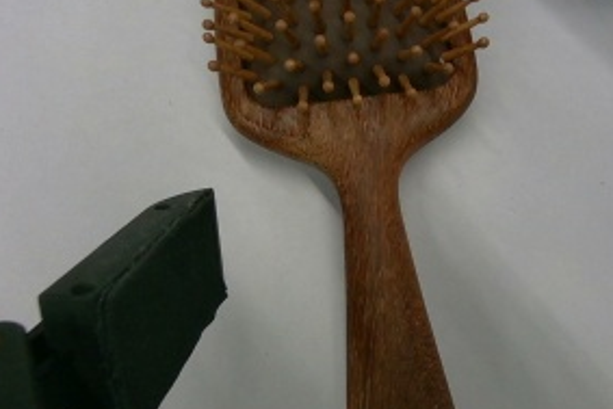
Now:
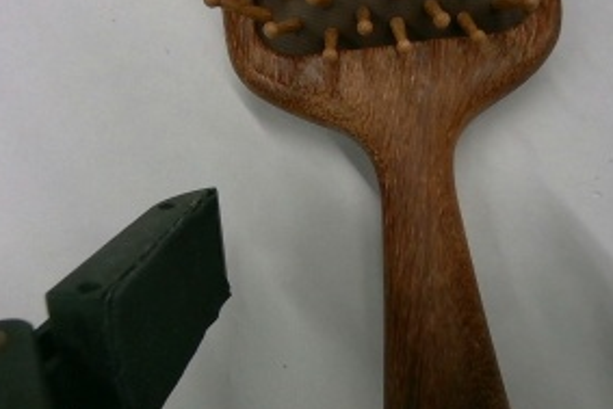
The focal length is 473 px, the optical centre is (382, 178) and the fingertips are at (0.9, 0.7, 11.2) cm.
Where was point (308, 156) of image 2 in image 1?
[285, 186]
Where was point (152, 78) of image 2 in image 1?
[158, 125]
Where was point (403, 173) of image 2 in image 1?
[359, 194]
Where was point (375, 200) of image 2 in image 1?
[339, 217]
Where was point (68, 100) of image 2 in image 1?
[86, 142]
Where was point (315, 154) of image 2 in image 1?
[290, 184]
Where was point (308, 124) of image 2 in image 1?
[285, 159]
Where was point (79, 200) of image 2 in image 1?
[93, 223]
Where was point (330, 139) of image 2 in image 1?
[302, 171]
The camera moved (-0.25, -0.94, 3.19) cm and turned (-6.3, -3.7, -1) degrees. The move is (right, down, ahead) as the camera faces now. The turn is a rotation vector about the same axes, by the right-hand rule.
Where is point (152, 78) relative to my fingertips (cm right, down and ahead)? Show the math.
Match in image 1: (158, 125)
Lens distortion: small
Without the rotation = (158, 125) rotated by (6.3, 3.7, 1) degrees = (192, 70)
Disparity in x = 192 − 152 = 40 px
Pixels from centre = 192 − 382 = -190 px
Depth = (focal length × move right − pixels from centre × move ahead) ÷ disparity = (473 × (-0.25) − (-190) × 3.19) ÷ 40 = (-118.25 − (-606.1)) ÷ 40 = 487.85 ÷ 40 = 12.2 cm
Right of the camera = (x − centre x) × depth ÷ focal length = (152 − 382) × 12.2 ÷ 473 = -5.9 cm
Down from the camera = (y − centre y) × depth ÷ focal length = (78 − 178) × 12.2 ÷ 473 = -2.6 cm
Offset = (right, down, depth) − fingertips = (-5.9, -2.6, 12.2) − (0.9, 0.7, 11.2) = (-6.8, -3.3, 1.0) cm
Is that point where the fingertips would close? no
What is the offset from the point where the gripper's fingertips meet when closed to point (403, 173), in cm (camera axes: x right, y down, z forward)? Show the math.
Match in image 1: (359, 194)
Lens distortion: small
Without the rotation = (359, 194) rotated by (6.3, 3.7, 1) degrees = (390, 142)
Disparity in y = 142 − 173 = -31 px
Pixels from centre = 142 − 178 = -36 px
Depth = (focal length × move down − pixels from centre × move ahead) ÷ disparity = (473 × (-0.94) − (-36) × 3.19) ÷ (-31) = (-444.62 − (-114.84)) ÷ (-31) = -329.78 ÷ (-31) = 10.6 cm
Right of the camera = (x − centre x) × depth ÷ focal length = (403 − 382) × 10.6 ÷ 473 = 0.5 cm
Down from the camera = (y − centre y) × depth ÷ focal length = (173 − 178) × 10.6 ÷ 473 = -0.1 cm
Offset = (right, down, depth) − fingertips = (0.5, -0.1, 10.6) − (0.9, 0.7, 11.2) = (-0.4, -0.8, -0.6) cm
Is that point where the fingertips would close? yes
